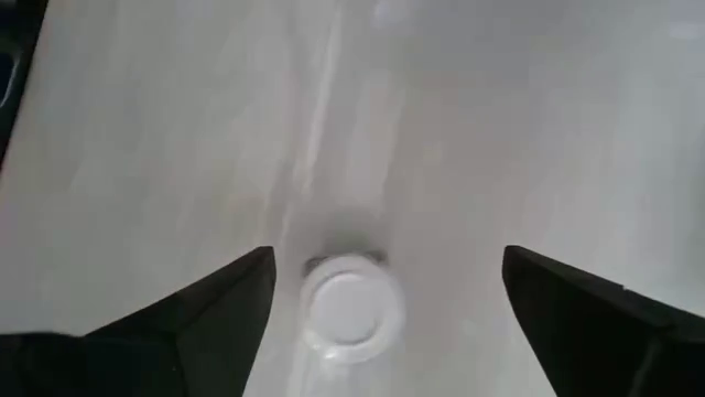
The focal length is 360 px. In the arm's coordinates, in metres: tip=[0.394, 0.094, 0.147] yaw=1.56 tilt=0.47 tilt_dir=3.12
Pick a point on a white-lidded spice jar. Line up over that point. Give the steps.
White-lidded spice jar: pixel (351, 307)
Where the gripper would land: (370, 248)
Offset right in the image ≈ -0.013 m
Offset up in the image ≈ -0.021 m
Image right, in the arm's axes = (cos(yaw), sin(yaw)) = (cos(1.56), sin(1.56)) = (0.011, 1.000)
Image up, in the arm's axes = (-sin(yaw), cos(yaw)) = (-1.000, 0.011)
Move = offset right × image right + offset up × image up = -0.013 × (0.011, 1.000) + (-0.021) × (-1.000, 0.011) = (0.021, -0.013) m
New position = tip + move = (0.394, 0.094) + (0.021, -0.013) = (0.415, 0.081) m
Length of the move = √(0.021² + (-0.013)²) = 0.025 m
Lined up before the move (within 0.02 m)? 0.025 ≥ 0.02, so no
